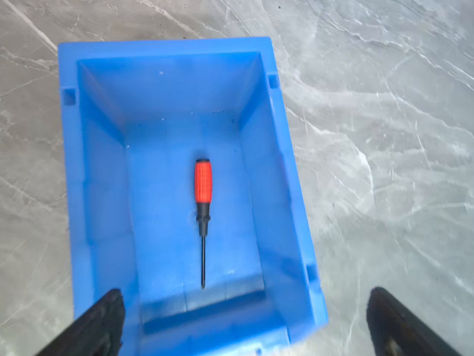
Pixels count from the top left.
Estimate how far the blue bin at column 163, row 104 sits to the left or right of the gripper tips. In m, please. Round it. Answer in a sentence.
Laterally, the blue bin at column 163, row 104 lies away from the gripper tips by 0.08 meters to the left.
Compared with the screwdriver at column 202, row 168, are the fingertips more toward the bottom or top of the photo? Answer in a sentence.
The fingertips are closer to the bottom edge than the screwdriver at column 202, row 168.
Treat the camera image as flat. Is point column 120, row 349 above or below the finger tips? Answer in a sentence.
Point column 120, row 349 appears below the finger tips in the camera image.
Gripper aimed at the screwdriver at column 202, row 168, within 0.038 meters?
nope
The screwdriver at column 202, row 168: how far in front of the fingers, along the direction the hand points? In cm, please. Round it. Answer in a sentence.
Along where the gripper points, the separation between its tips and the screwdriver at column 202, row 168 is 17 centimeters.
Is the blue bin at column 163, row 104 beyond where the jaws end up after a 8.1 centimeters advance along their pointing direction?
yep
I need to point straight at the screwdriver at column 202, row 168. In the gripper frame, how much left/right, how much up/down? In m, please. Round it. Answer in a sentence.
The alignment correction needed for the screwdriver at column 202, row 168 in the gripper's own frame is 0.05 meters to the left and 0.04 meters down.
